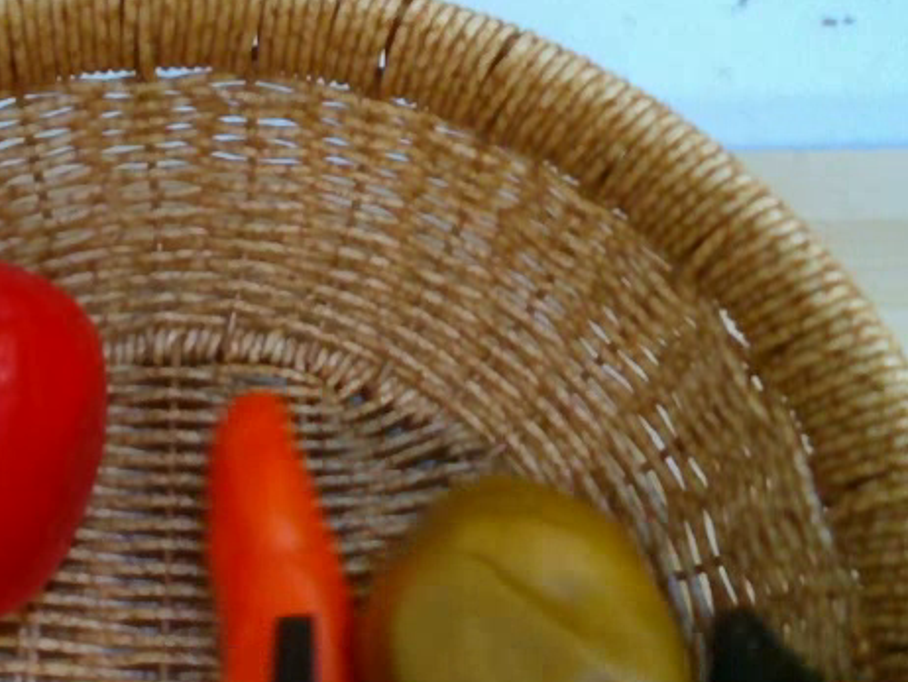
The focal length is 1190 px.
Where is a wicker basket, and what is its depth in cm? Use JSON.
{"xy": [765, 284], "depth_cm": 20.7}
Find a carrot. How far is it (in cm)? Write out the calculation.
Pixel: (268, 539)
Opposite edges: (213, 591), (342, 575)
Size in pixels = √((342 - 213)² + (591 - 575)²) = 130 px
True size ≈ 2.6 cm
Distance from the camera = focal length · true size / size in pixels = 1190 · 2.6 / 130 = 23.8 cm
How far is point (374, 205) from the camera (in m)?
0.26
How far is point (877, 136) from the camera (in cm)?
30.0
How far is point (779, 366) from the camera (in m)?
0.21
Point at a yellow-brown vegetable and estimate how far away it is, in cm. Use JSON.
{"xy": [527, 657], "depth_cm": 18.2}
